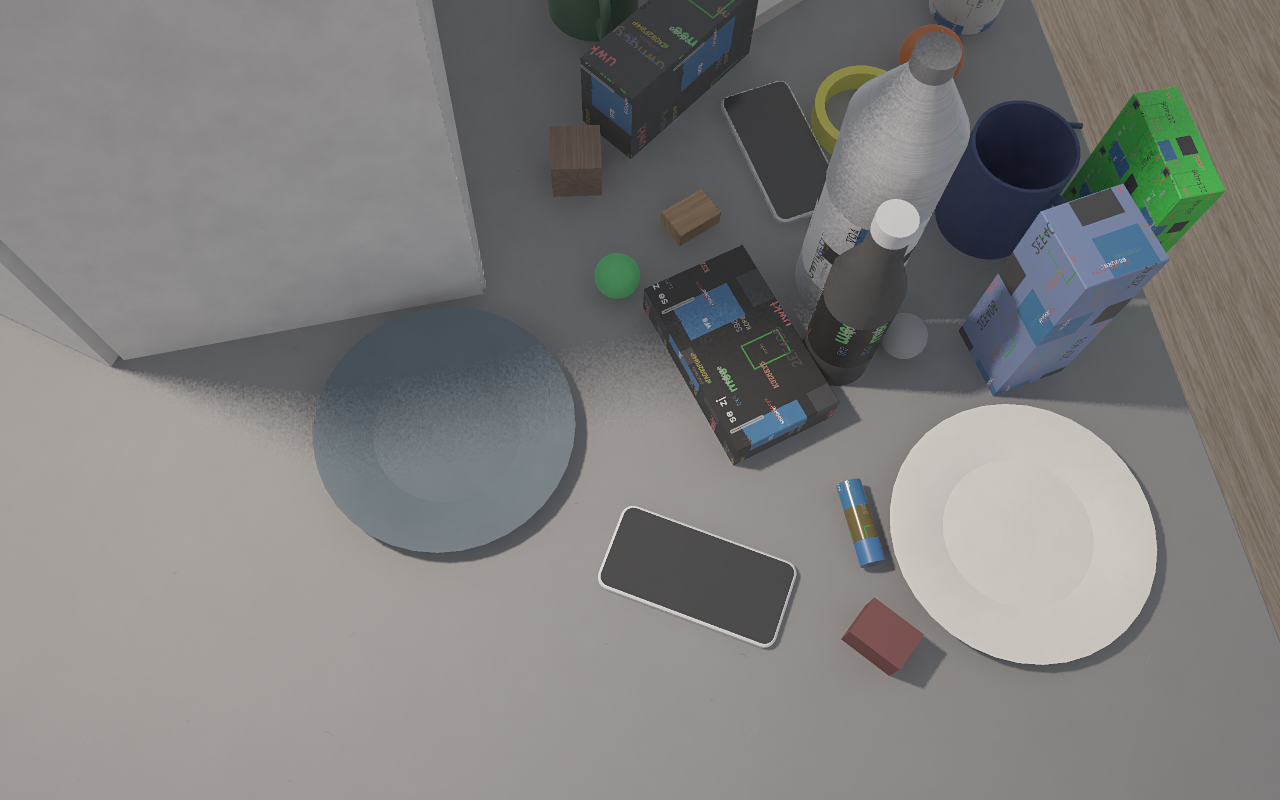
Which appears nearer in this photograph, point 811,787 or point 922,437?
point 811,787

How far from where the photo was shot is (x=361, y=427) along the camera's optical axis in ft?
3.063

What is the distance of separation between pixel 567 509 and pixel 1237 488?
128.1 centimetres

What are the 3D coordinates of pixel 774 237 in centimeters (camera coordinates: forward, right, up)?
(101.7, 12.2, 14.8)

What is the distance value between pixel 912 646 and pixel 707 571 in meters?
0.167

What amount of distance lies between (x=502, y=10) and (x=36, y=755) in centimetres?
77.1

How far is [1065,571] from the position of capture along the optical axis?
2.976 feet

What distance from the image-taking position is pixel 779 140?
1046 millimetres

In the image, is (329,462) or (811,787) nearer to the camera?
(811,787)

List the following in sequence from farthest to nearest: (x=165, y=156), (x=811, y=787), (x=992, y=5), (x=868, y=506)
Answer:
(x=992, y=5) > (x=868, y=506) > (x=811, y=787) > (x=165, y=156)

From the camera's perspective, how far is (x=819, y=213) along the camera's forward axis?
2.915 ft

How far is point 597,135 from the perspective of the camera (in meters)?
0.999

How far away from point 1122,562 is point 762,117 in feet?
1.661

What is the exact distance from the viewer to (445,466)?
36.48 inches

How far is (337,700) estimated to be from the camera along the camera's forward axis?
0.861 metres

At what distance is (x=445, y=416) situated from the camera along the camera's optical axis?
94.3 centimetres

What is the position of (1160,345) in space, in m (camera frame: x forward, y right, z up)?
(0.987, 0.460, 0.048)
